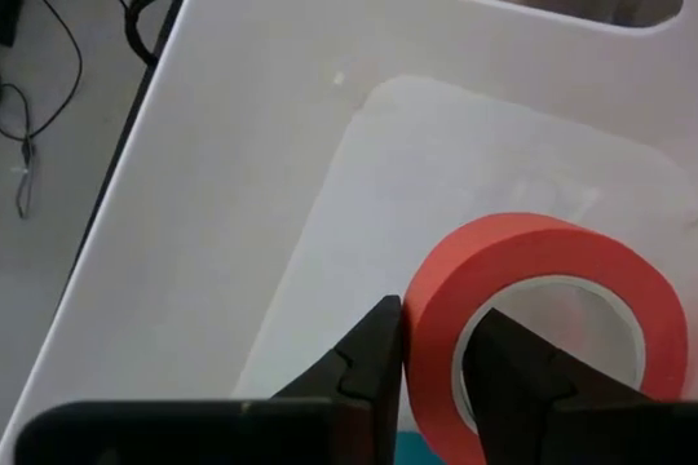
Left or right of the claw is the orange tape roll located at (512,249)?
Easy: right.
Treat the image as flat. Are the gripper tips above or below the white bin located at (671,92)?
In the image, the gripper tips are below the white bin located at (671,92).
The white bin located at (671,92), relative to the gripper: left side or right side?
From what I can see, right.
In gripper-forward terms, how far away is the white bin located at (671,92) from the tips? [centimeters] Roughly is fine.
It's 4 centimeters.
